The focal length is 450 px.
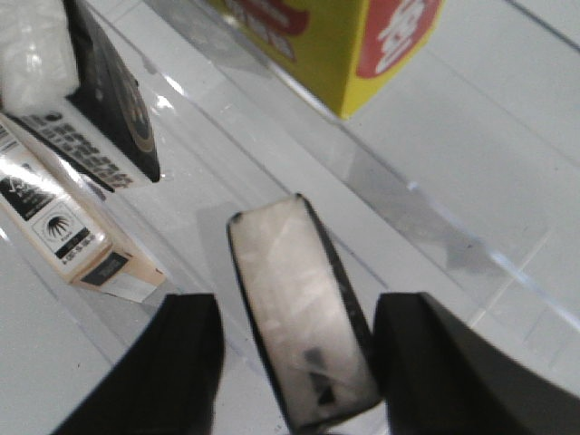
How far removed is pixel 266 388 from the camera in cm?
24.3

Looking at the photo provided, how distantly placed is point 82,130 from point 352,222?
168 millimetres

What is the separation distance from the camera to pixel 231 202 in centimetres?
27.2

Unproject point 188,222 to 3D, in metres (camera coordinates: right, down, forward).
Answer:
(-0.059, 0.009, 0.268)

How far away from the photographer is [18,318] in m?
0.253

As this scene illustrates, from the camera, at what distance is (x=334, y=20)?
0.095 meters

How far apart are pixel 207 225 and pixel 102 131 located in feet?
0.411

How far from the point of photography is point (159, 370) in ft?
0.287

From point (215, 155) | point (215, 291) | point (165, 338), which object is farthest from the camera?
point (215, 155)

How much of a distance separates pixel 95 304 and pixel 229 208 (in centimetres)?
9.3

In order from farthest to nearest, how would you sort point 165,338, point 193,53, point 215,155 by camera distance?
point 193,53 > point 215,155 > point 165,338

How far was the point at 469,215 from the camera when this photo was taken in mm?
273

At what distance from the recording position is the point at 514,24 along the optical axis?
0.314m

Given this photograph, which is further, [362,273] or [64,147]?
[362,273]

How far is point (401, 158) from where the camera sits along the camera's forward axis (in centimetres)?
28.4

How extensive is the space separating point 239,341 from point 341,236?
0.276ft

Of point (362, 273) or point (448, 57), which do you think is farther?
point (448, 57)

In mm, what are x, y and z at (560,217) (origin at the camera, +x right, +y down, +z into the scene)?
(166, 6, 273)

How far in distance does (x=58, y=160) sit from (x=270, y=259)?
0.135 m

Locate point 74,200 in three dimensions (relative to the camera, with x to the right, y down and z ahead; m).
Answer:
(-0.086, -0.003, 0.181)

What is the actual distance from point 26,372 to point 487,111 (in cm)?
31.6

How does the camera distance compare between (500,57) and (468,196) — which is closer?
(468,196)

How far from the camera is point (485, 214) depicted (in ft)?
0.896
